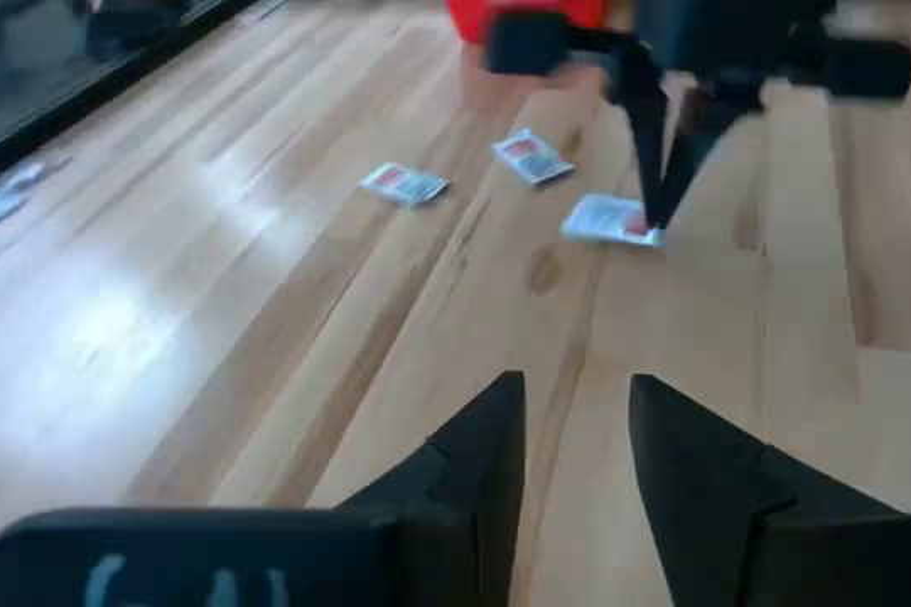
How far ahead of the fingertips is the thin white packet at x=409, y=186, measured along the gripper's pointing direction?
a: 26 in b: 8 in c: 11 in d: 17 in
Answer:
c
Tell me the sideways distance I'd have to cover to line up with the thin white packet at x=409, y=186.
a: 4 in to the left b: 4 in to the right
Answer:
a
